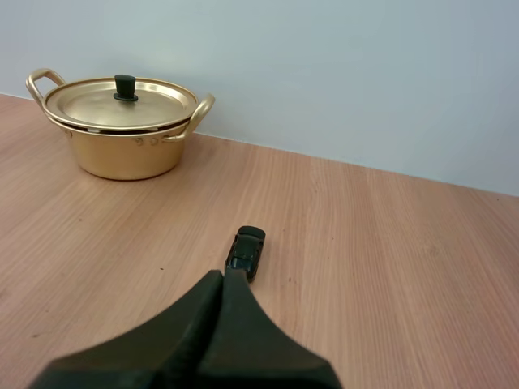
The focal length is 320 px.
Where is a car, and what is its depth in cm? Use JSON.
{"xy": [246, 251], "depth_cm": 27.5}
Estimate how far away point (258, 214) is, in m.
0.352
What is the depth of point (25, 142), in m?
0.404
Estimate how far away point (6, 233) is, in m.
0.280
